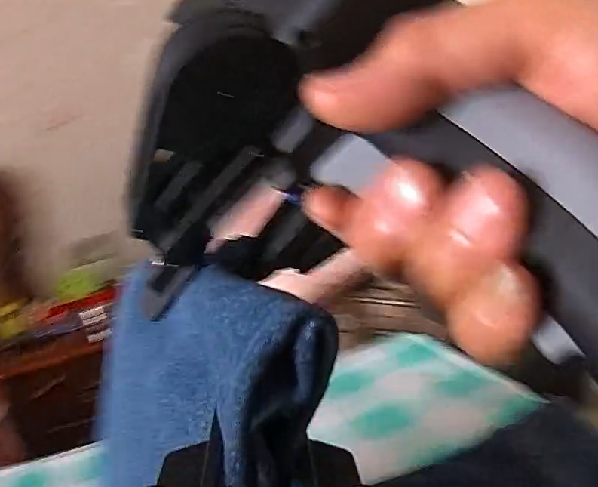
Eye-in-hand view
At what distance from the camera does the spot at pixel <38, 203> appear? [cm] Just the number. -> 134.5
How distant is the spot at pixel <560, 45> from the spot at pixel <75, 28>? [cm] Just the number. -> 172.4
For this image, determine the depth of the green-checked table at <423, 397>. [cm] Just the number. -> 53.9
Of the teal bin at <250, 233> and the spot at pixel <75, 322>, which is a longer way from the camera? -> not found
